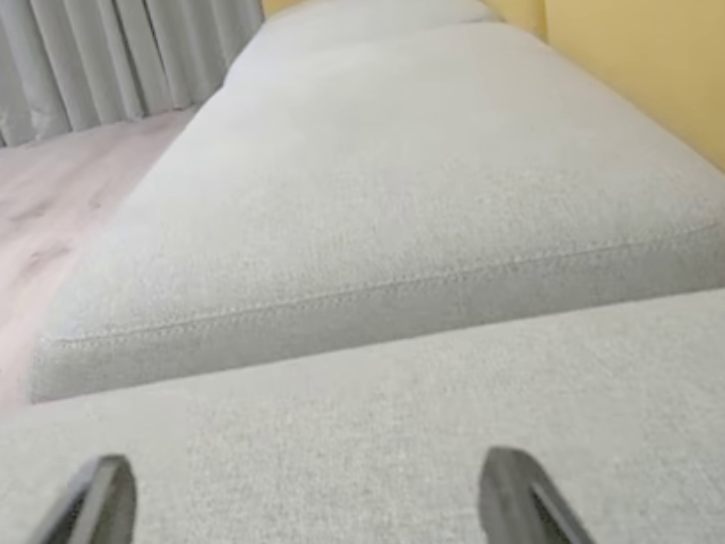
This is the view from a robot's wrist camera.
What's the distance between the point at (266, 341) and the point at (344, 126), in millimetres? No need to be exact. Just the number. 357
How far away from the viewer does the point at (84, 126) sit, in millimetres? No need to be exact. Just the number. 3703
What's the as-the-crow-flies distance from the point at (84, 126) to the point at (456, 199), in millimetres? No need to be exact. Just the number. 3324
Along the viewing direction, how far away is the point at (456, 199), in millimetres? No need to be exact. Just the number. 663
